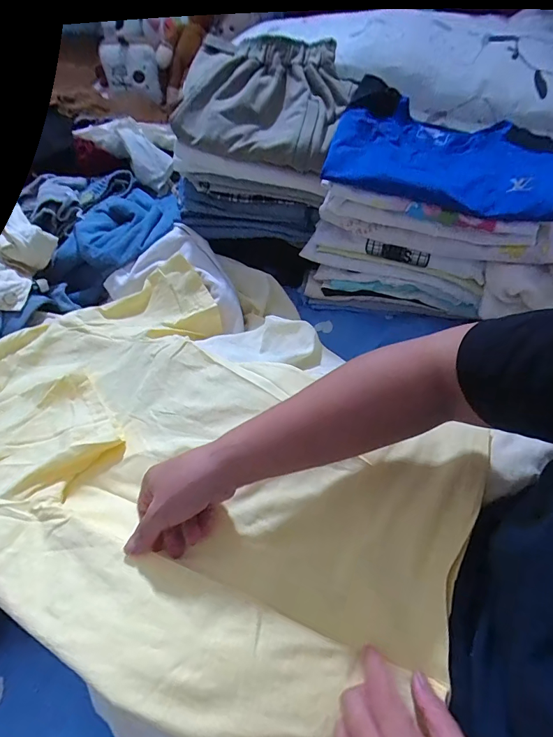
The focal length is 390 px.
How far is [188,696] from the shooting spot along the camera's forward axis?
0.29m

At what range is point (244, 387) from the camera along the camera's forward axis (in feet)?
1.45

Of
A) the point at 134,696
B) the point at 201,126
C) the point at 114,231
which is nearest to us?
the point at 134,696

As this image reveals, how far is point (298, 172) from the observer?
1.863 ft

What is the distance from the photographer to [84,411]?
48.9 centimetres

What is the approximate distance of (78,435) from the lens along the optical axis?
0.46 m

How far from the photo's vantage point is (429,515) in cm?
35.2

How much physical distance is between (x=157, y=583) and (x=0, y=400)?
0.33m

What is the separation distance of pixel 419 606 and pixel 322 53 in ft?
2.29

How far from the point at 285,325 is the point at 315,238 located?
0.15 m

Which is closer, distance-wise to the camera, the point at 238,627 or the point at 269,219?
the point at 238,627

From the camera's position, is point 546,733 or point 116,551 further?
point 116,551

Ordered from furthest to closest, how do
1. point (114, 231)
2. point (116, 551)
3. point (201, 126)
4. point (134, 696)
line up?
point (114, 231) > point (201, 126) > point (116, 551) > point (134, 696)

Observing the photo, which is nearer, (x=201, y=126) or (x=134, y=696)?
(x=134, y=696)

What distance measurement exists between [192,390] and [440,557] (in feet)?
1.02

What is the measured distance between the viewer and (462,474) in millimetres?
363

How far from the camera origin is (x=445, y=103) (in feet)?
2.38

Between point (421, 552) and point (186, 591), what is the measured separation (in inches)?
8.05

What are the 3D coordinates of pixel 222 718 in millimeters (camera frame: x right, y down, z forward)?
(-39, 254, 284)

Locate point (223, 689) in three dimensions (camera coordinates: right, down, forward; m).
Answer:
(-0.039, 0.239, 0.292)

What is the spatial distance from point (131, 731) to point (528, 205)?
0.67 meters

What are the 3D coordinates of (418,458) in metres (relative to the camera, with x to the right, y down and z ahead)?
(0.142, 0.090, 0.392)

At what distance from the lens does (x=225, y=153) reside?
0.57 m
